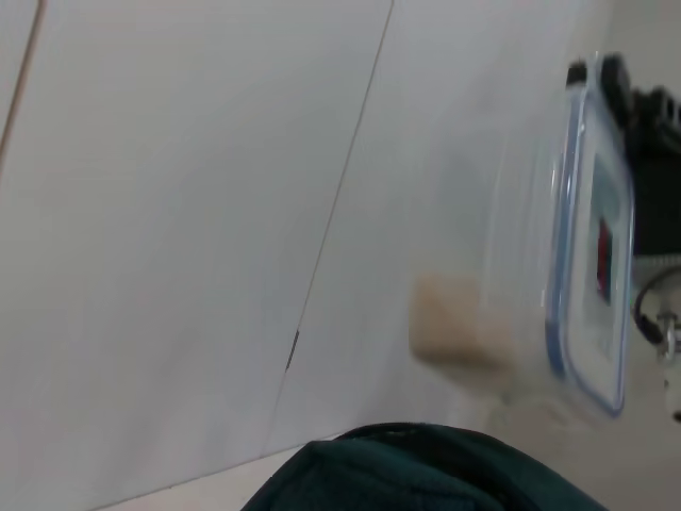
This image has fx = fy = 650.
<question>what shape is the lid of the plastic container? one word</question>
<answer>rectangular</answer>
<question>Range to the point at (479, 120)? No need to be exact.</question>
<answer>0.97 metres</answer>
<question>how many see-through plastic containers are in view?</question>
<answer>There is one see-through container.</answer>
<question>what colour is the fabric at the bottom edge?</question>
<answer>dark green</answer>
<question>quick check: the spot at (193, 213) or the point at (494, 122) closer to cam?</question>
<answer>the spot at (193, 213)</answer>
